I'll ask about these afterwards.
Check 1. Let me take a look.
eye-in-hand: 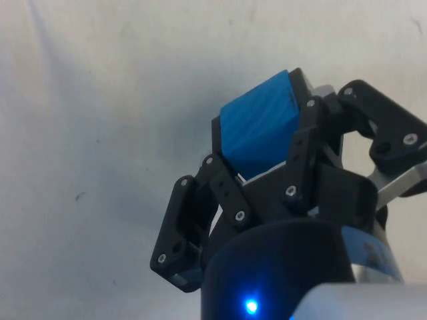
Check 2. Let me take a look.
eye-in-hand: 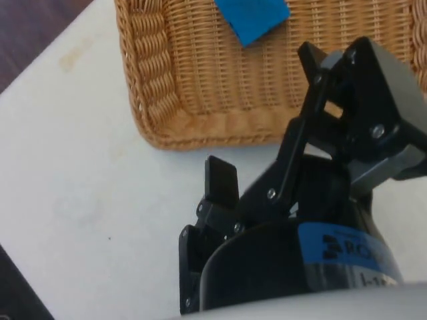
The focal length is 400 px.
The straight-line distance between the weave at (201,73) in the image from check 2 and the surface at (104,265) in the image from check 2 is 29.1 cm.
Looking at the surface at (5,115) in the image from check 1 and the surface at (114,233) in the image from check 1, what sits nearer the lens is the surface at (5,115) in the image from check 1.
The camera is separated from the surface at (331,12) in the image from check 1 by 31.5 cm.
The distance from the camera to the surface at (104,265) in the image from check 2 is 54.8 cm.
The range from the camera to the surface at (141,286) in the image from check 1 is 47.6 cm.
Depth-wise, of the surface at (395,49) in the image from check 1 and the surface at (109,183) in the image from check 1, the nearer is the surface at (395,49) in the image from check 1.
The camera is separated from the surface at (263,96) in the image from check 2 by 42.5 cm.
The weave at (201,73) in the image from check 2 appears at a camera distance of 43.6 cm.
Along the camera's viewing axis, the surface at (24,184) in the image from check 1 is 38.8 cm out.
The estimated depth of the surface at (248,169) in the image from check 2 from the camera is 45.8 cm.
